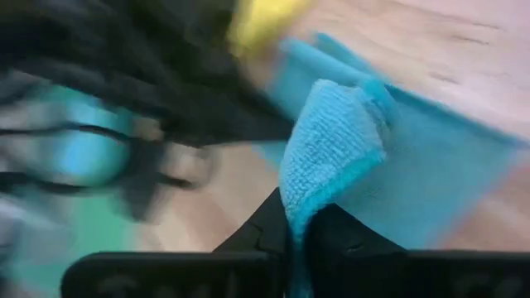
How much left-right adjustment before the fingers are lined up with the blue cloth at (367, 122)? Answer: Just about 1.0 inches right.
